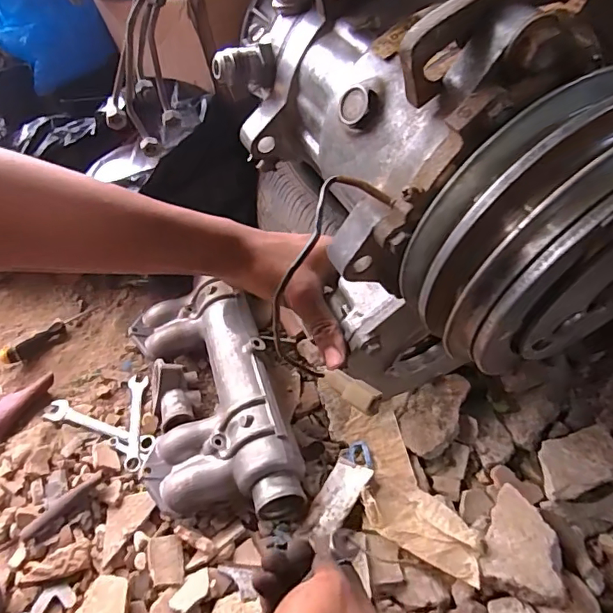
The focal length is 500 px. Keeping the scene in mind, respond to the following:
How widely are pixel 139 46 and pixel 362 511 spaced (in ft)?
1.727

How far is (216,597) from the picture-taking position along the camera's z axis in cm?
53.0

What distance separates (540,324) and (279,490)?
0.404 meters

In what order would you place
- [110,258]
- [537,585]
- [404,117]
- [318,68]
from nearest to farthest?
1. [404,117]
2. [318,68]
3. [110,258]
4. [537,585]

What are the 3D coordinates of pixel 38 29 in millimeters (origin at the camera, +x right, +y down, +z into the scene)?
(-559, -579, 944)

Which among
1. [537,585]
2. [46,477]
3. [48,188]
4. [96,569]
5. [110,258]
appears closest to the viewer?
[48,188]

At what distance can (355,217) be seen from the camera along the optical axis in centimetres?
21.0

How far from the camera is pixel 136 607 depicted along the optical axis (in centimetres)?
52.6

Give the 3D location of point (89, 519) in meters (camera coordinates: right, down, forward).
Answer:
(-0.250, 0.240, 0.590)

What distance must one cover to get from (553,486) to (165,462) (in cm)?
42.1

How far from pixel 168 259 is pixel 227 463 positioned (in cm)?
29.1

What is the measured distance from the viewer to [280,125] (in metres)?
0.260

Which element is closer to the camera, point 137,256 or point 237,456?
point 137,256

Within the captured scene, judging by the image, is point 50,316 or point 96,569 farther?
point 50,316

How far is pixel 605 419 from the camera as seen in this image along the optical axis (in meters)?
0.638

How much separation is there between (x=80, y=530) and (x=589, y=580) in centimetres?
51.6

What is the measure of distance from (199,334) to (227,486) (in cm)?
22.3

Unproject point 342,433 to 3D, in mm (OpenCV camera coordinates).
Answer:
(42, 151, 636)

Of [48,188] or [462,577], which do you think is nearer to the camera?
[48,188]

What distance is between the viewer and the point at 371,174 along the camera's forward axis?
0.210m

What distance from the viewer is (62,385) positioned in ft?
2.345

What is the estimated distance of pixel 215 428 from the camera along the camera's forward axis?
0.598 metres

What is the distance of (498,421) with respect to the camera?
641 millimetres
